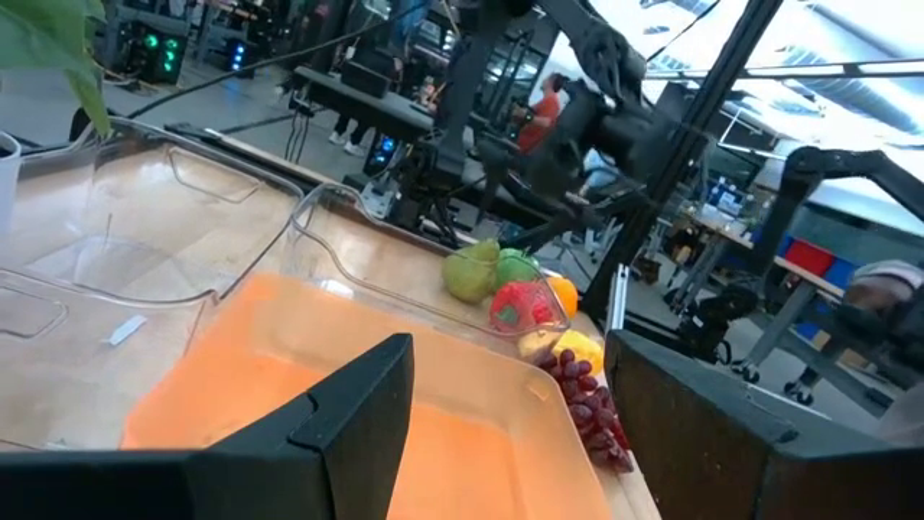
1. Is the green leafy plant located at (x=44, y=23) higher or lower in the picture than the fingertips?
Higher.
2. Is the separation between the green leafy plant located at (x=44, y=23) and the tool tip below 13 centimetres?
No.
